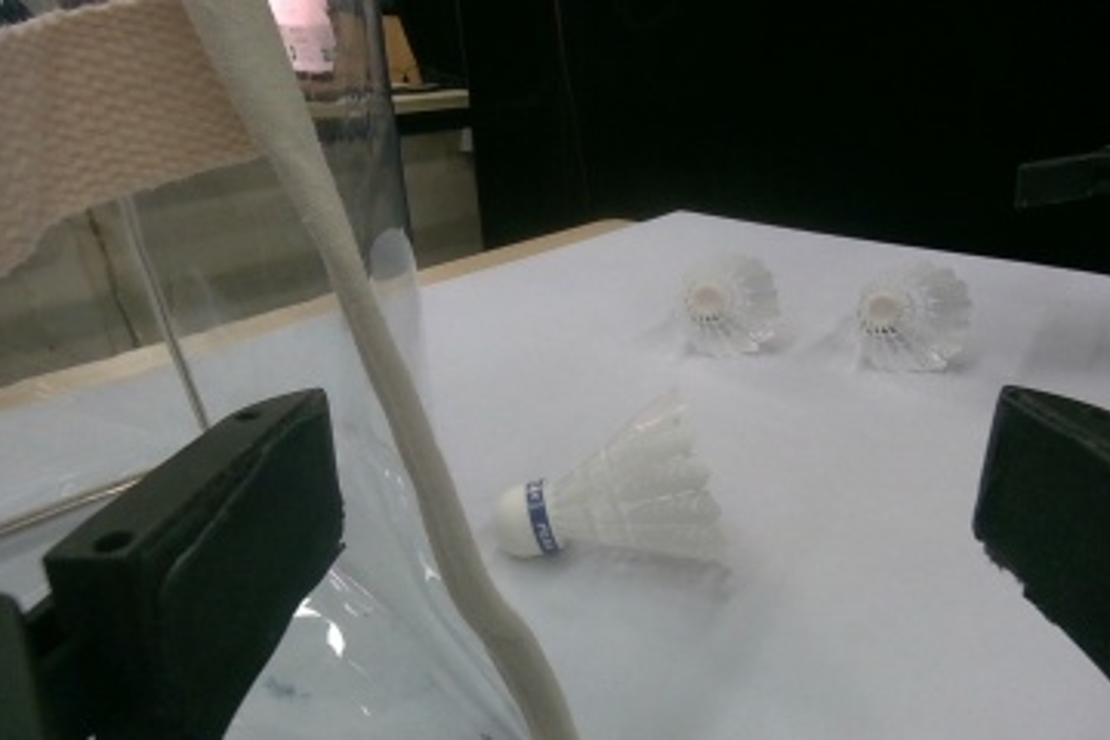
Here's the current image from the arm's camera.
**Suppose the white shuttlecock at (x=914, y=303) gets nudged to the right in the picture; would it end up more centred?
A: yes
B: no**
B

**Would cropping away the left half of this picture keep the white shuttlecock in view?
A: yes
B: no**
A

